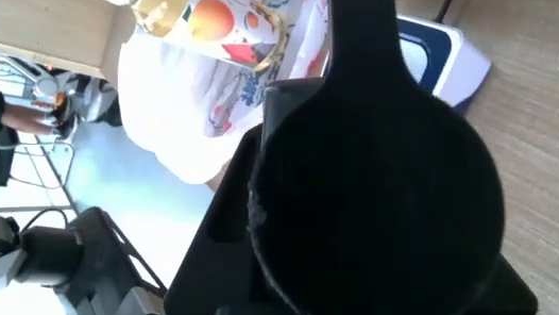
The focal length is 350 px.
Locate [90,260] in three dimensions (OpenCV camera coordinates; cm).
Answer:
(-29.7, 16.2, 55.4)

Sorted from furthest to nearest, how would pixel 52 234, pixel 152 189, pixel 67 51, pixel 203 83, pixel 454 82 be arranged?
pixel 152 189 > pixel 67 51 > pixel 52 234 > pixel 203 83 > pixel 454 82

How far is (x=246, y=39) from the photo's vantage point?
13.56 inches

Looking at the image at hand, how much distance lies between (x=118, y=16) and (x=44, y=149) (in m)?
3.11

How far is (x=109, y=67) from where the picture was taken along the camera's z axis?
0.72m

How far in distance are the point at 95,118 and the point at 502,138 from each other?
2353mm

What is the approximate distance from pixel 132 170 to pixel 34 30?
167.2 centimetres

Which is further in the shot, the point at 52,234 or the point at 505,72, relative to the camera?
the point at 52,234

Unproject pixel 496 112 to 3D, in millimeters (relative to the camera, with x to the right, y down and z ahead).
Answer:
(155, -32, 240)

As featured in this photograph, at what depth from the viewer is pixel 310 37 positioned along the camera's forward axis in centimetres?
30.5

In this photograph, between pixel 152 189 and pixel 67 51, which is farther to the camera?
pixel 152 189

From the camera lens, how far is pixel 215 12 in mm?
309

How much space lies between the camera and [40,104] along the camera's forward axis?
2.98 metres

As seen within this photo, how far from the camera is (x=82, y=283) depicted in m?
0.55

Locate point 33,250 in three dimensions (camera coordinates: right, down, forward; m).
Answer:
(-0.358, 0.136, 0.513)

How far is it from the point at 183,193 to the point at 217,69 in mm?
1472

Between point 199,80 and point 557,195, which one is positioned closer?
point 557,195

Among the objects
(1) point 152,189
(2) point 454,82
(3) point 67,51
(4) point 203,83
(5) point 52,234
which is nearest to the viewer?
(2) point 454,82

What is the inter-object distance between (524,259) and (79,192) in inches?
122.52

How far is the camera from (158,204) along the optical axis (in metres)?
1.98

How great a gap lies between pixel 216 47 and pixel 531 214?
294 millimetres

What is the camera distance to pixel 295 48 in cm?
36.7

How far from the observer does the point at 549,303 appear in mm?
211
